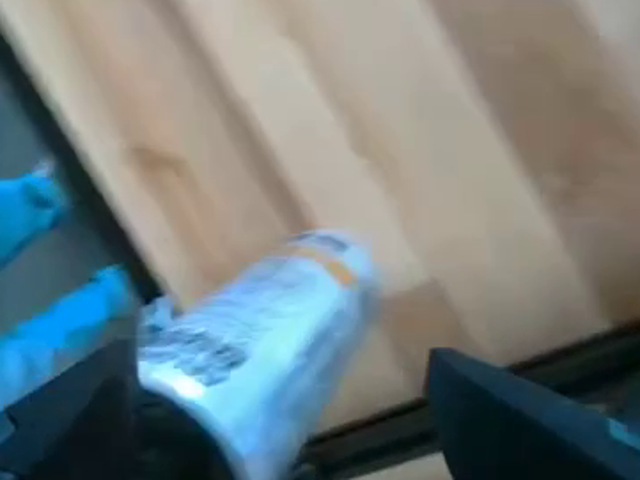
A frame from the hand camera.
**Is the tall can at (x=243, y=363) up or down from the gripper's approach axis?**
Move down.

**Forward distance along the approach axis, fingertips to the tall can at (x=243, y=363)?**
4 centimetres forward.

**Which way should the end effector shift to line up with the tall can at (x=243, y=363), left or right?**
Left, no doubt.

